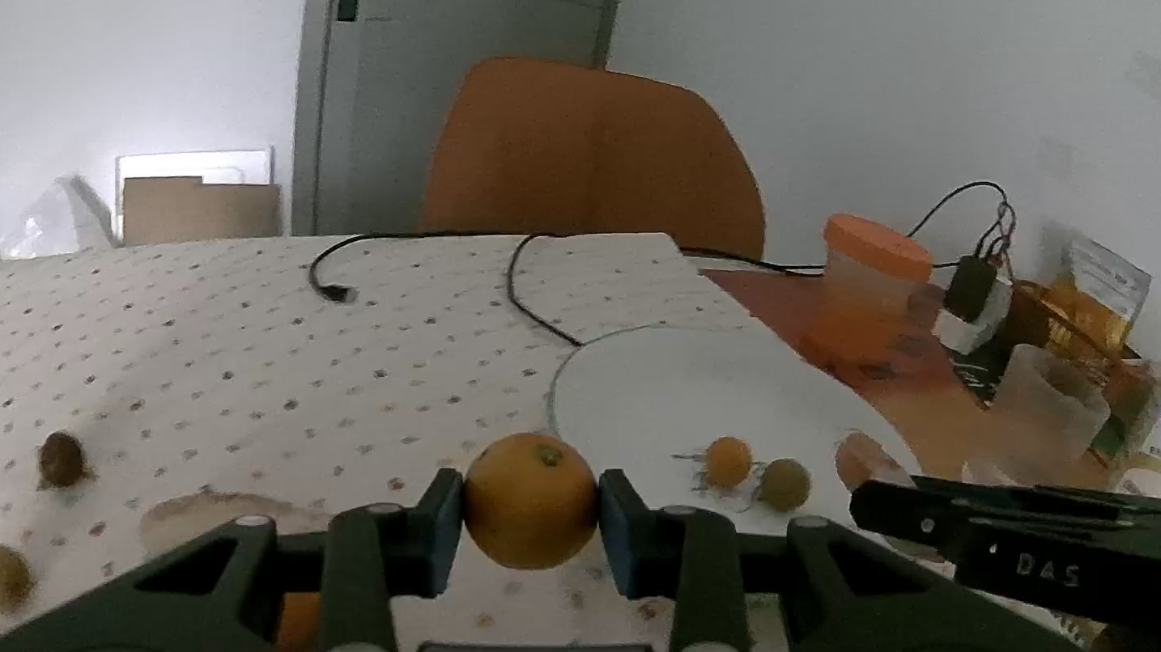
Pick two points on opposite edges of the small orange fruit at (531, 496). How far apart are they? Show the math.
Actual size ~ 3.3 cm
Endpoints: (531, 433), (531, 569)
Apparent size = 569 - 433 = 136 px
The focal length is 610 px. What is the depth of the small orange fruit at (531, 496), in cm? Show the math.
Depth = focal length * actual size / apparent size = 610 * 3.3 / 136 = 14.8 cm
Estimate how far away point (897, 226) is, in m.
0.846
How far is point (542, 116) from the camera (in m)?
0.705
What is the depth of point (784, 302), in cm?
54.6
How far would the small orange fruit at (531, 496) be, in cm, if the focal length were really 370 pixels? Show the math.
Depth = focal length * actual size / apparent size = 370 * 3.3 / 136 = 9.0 cm
